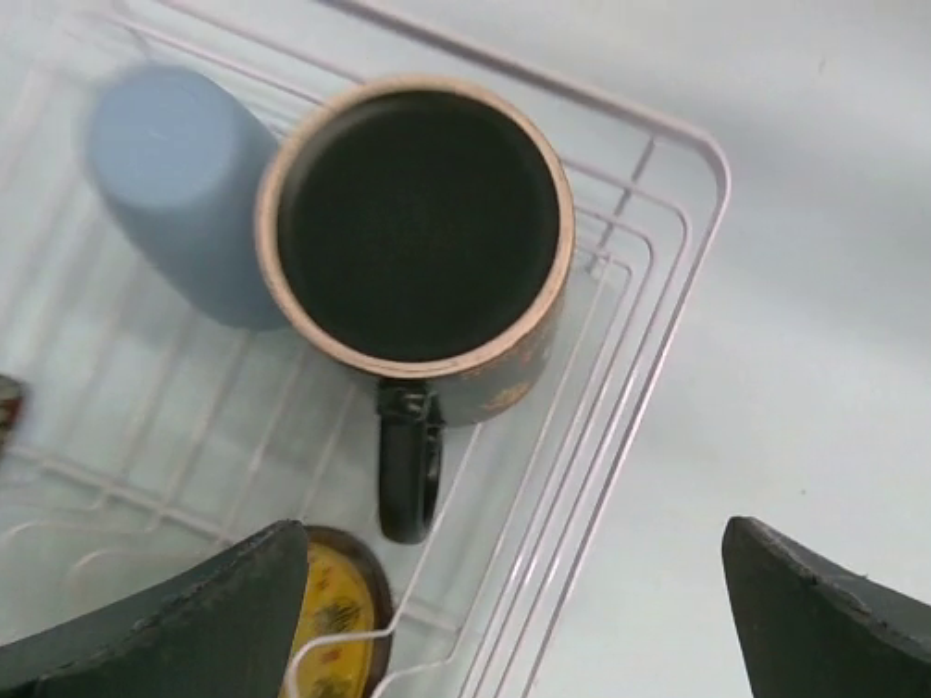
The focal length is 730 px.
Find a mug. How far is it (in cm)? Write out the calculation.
Pixel: (417, 226)
Edge pixels: (318, 347), (575, 227)
Apparent size = sqrt((575 - 318)**2 + (347 - 227)**2) = 284 px
True size ~ 9.3 cm
Depth = focal length * true size / apparent size = 730 * 9.3 / 284 = 23.9 cm
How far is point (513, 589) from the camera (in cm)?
36.3
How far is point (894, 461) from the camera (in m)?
0.378
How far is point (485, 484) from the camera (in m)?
0.366
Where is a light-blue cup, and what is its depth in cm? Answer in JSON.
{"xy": [178, 156], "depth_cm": 24.7}
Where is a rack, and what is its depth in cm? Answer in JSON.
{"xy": [174, 434], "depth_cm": 35.9}
